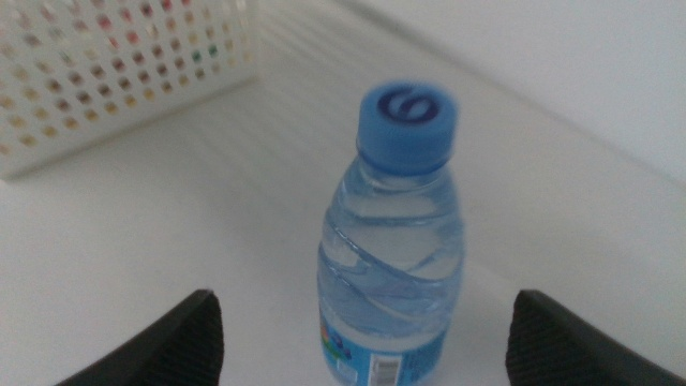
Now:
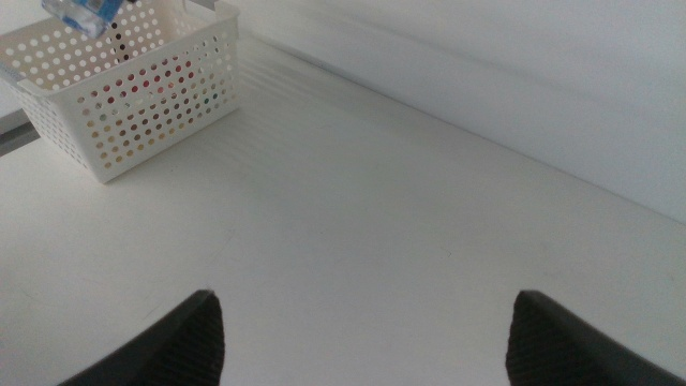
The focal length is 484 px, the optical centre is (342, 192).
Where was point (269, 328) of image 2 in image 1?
out of view
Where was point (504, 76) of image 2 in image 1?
out of view
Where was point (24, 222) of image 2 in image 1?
out of view
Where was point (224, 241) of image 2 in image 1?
hidden
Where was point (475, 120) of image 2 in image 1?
[652, 150]
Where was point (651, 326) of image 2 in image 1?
out of view
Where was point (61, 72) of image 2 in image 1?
out of view
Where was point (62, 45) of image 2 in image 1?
out of view
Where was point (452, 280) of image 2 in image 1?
out of view
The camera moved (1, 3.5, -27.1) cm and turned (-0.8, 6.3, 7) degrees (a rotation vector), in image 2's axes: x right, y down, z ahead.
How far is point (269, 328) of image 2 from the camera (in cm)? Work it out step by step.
Same point in image 1: out of view, so can't triangulate
Depth ~ 46.6 cm
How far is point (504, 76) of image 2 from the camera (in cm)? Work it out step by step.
Same point in image 1: out of view, so can't triangulate
Depth ~ 62.0 cm
